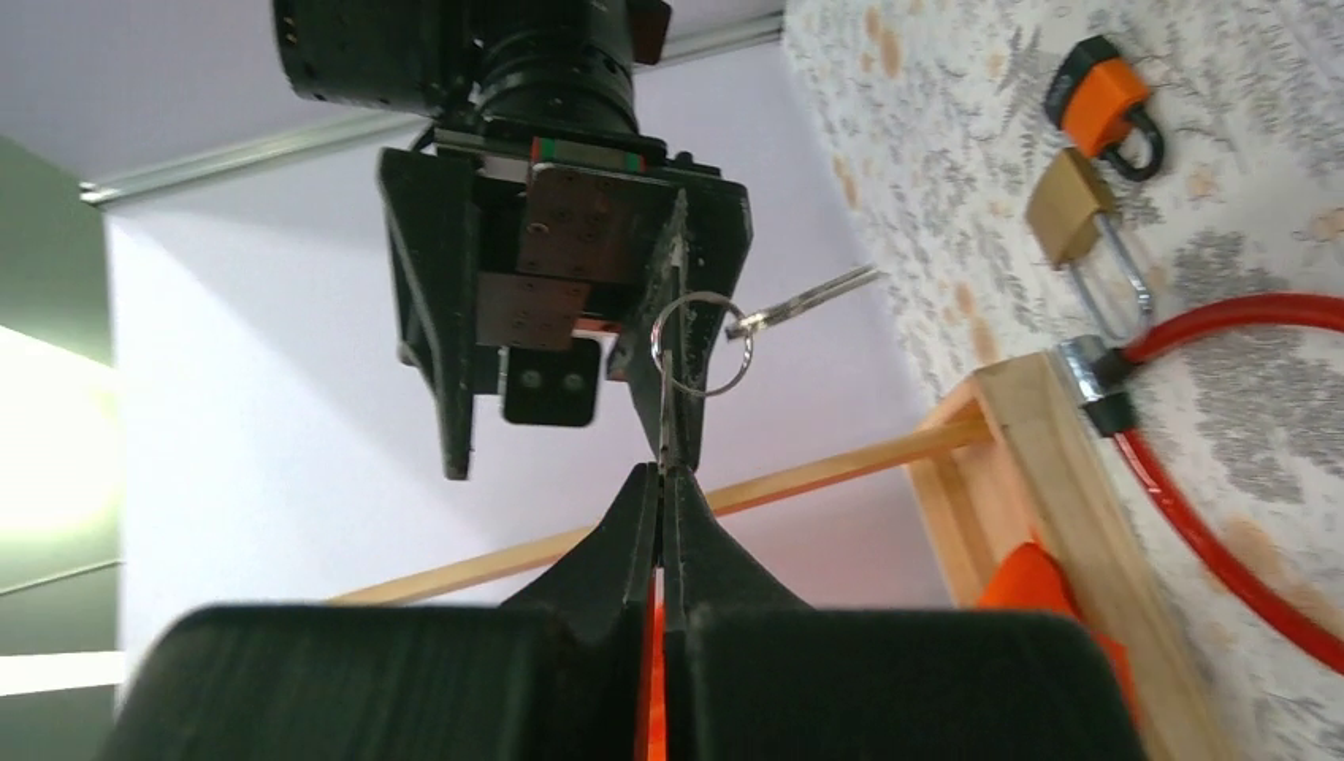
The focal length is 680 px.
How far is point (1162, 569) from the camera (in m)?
0.410
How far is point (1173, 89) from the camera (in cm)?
31.2
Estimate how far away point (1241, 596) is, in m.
0.339
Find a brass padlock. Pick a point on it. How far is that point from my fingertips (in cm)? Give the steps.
Where the fingertips would meet: at (665, 473), depth ≈ 14.9 cm
Brass padlock: at (1070, 206), depth ≈ 38.2 cm
Forward = object depth − fingertip depth = 38.2 − 14.9 = 23.3 cm
Right of the fingertips ≈ 22.6 cm
Down from the fingertips ≈ -12.1 cm
Total distance = √(forward² + right² + down²) = √(23.3² + 22.6² + (-12.1)²) = 34.6 cm
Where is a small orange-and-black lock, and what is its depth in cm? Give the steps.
Pixel: (1099, 91)
Opposite edges: (1062, 63), (1161, 162)
Size in the image = √((1161 − 1062)² + (162 − 63)²) = 140 px
Actual size ≈ 7.1 cm
Distance = focal length × actual size / size in the image = 680 × 7.1 / 140 = 34.5 cm
